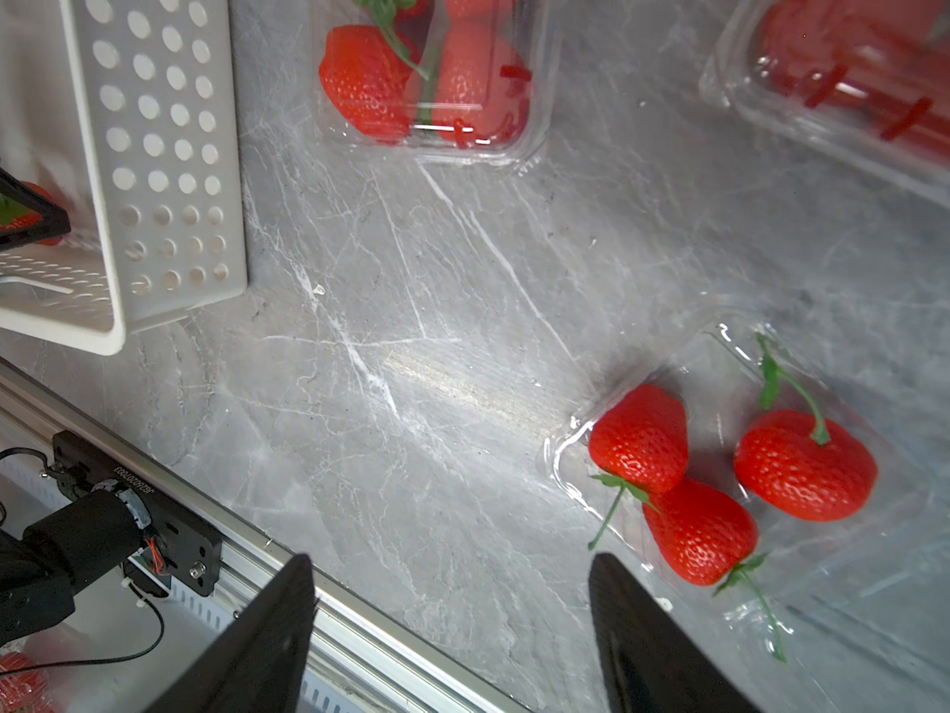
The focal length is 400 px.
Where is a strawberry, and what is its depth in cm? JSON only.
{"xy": [363, 72], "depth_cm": 15.7}
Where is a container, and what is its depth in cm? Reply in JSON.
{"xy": [474, 114], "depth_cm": 14.7}
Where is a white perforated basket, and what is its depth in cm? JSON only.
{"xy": [90, 90], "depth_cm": 15.6}
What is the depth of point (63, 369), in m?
0.355
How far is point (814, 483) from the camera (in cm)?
14.3
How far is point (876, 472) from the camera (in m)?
0.144
